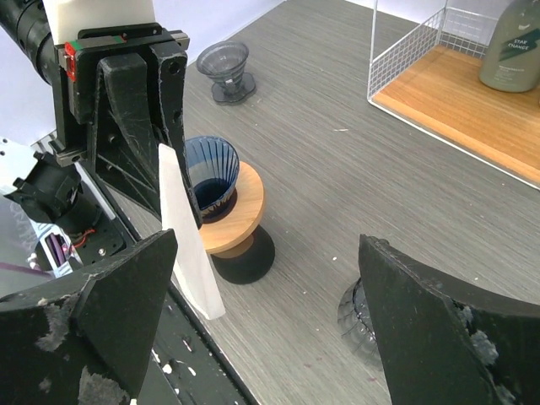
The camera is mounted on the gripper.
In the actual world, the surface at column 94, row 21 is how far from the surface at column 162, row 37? 35 millimeters.
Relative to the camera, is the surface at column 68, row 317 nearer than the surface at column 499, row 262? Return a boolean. True
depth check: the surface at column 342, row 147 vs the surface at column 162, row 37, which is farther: The surface at column 342, row 147.
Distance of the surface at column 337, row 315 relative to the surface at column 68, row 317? 365 millimeters.
